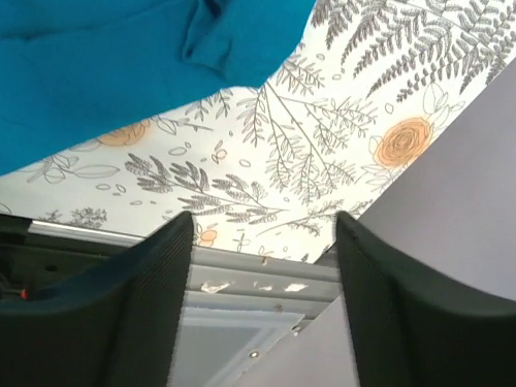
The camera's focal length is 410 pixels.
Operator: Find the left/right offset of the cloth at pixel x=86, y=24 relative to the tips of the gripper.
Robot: Left: 6.2 cm
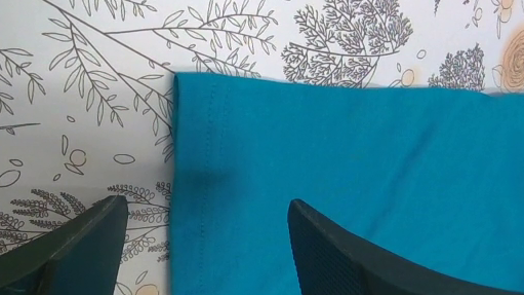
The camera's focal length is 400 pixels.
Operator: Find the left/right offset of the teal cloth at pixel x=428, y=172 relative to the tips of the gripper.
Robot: Right: 12.5 cm
